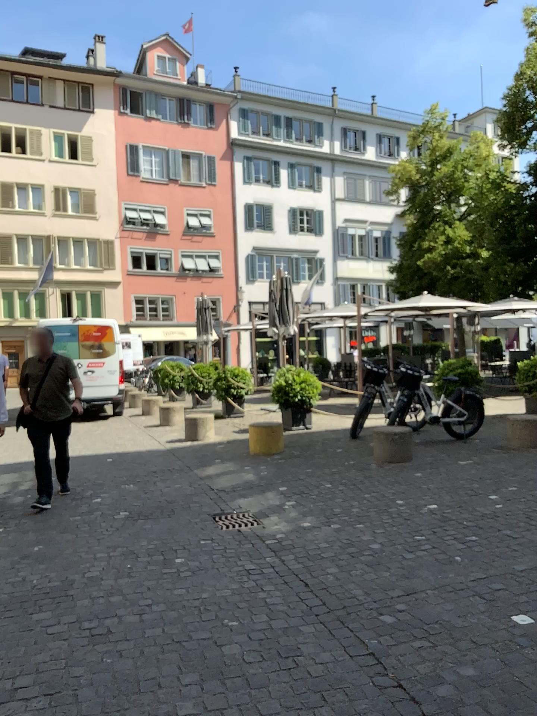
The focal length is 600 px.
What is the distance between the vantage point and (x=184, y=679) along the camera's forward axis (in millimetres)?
2615

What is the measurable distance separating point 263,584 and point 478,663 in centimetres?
140

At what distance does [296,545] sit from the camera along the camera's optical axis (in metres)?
4.43

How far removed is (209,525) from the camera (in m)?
4.98

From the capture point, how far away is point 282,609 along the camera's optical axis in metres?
3.32

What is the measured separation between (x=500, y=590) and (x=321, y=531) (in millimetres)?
1605

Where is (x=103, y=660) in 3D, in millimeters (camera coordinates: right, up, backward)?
(-770, -1410, -2789)

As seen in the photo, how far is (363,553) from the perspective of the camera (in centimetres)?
416

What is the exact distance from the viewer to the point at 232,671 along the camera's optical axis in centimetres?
268

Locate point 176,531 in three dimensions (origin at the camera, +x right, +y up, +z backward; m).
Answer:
(-0.75, -1.41, -4.84)

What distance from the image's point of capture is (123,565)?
13.4 feet

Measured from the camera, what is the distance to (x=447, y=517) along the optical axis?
16.0ft

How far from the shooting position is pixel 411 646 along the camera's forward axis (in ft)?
9.38

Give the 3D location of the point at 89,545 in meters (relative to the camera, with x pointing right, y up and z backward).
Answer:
(-1.35, -1.42, -4.52)
